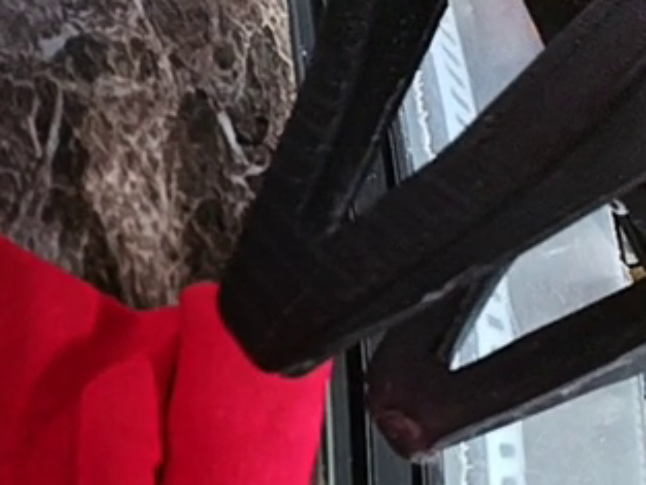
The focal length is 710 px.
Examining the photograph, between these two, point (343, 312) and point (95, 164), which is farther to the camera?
point (95, 164)

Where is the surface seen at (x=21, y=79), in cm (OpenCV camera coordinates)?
(-4.4, -2.6, 9.8)

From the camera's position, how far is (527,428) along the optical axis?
249 millimetres

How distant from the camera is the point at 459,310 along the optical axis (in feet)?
0.360

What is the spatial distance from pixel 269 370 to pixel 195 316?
1.8cm

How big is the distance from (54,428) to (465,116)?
22.3cm

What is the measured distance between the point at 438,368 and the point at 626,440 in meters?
0.401

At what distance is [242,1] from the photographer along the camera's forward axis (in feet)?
0.526

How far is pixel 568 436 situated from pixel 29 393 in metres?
0.272

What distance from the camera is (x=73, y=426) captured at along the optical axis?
0.278 feet

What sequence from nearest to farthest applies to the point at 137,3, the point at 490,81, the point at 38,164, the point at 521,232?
the point at 521,232, the point at 38,164, the point at 137,3, the point at 490,81

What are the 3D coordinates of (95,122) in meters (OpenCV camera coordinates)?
(-0.036, -0.020, 0.109)

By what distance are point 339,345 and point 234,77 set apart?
85 millimetres

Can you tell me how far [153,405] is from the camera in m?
0.090

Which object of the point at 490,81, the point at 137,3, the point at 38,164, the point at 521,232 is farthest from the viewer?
the point at 490,81

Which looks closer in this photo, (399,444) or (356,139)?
(356,139)

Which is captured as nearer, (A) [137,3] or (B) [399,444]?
(B) [399,444]

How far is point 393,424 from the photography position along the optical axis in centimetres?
10.6

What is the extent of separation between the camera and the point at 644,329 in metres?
0.094

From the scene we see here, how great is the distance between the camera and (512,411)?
0.326 feet

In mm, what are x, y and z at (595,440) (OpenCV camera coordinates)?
(149, 100, 352)

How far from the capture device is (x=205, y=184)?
0.130 metres

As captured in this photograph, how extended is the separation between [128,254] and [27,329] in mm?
26
